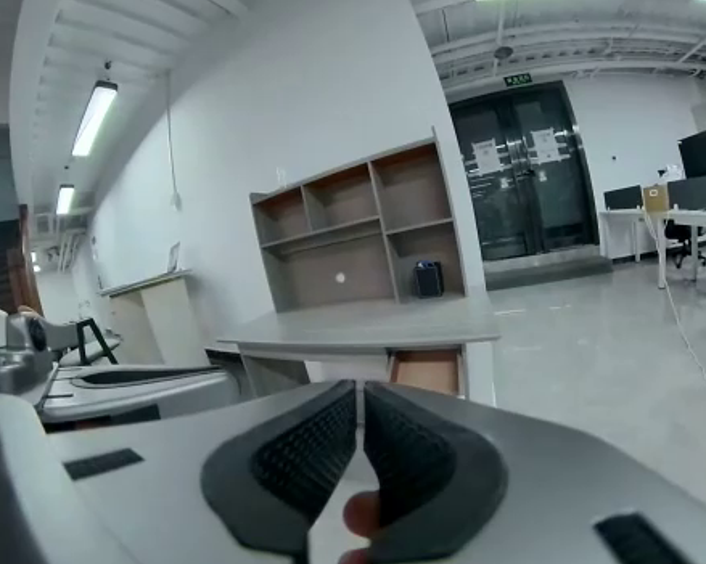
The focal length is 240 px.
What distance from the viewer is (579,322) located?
1.505 meters

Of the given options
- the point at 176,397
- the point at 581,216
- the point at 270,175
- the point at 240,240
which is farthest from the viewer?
the point at 581,216

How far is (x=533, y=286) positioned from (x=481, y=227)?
105.2 centimetres

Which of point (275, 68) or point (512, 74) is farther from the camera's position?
point (512, 74)

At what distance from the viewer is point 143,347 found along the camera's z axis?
134.2cm

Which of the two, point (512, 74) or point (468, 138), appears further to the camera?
point (468, 138)

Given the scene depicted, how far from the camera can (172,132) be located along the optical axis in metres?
1.438

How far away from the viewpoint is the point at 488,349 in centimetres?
91.8

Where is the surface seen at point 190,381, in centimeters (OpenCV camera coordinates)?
(-8.3, 5.2, 10.8)

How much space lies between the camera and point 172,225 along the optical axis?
164.1cm

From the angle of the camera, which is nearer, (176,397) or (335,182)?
(176,397)

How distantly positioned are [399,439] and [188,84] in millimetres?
2287

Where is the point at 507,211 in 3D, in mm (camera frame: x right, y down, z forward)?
(2086, -935, 2849)

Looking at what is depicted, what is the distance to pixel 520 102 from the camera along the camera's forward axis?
235.3cm

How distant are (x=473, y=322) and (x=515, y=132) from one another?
133.74 inches

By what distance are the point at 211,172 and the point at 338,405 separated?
168.8 centimetres

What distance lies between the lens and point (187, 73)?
1261mm

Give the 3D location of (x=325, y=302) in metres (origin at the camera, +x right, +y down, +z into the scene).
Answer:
(-0.131, 0.101, 1.161)

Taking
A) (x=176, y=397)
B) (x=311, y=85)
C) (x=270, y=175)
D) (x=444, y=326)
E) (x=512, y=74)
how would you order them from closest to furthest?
1. (x=176, y=397)
2. (x=444, y=326)
3. (x=311, y=85)
4. (x=270, y=175)
5. (x=512, y=74)

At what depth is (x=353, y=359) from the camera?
2.259 ft

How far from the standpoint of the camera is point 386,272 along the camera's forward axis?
3.328 feet

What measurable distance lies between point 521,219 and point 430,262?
2875 mm

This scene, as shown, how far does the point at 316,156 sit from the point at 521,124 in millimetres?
3197
